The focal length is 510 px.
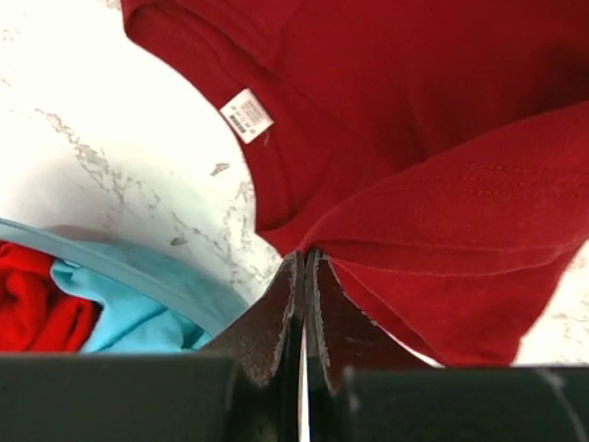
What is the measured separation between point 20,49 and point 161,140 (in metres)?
0.118

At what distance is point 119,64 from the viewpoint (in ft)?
1.062

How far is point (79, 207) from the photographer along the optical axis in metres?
0.370

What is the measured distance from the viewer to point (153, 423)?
32mm

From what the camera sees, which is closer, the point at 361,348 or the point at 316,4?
the point at 361,348

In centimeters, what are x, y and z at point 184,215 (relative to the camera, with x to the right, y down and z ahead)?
(-7.3, -0.4, 34.4)

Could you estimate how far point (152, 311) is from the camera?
0.297 m

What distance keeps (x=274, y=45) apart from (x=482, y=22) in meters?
0.110

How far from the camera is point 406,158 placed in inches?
11.13

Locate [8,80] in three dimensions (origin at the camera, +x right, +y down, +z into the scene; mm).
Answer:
(-198, -98, 355)

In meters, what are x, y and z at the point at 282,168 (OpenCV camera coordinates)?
(-0.007, -0.032, 0.306)

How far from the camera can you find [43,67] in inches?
13.47

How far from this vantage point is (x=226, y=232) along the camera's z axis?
0.338 meters

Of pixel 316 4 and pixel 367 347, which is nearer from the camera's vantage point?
pixel 367 347

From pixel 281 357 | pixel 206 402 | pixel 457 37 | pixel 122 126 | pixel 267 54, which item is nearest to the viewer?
pixel 206 402

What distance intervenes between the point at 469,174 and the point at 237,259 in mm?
186

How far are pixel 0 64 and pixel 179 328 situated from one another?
0.226 metres

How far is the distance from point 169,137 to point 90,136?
61 millimetres

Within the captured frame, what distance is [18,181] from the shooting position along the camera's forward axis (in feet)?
1.248

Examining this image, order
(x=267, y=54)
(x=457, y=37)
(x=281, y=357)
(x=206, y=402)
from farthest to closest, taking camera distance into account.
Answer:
(x=267, y=54)
(x=457, y=37)
(x=281, y=357)
(x=206, y=402)

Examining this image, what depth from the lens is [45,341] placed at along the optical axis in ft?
1.004

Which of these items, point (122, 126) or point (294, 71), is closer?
point (294, 71)

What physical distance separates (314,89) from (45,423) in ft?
0.877
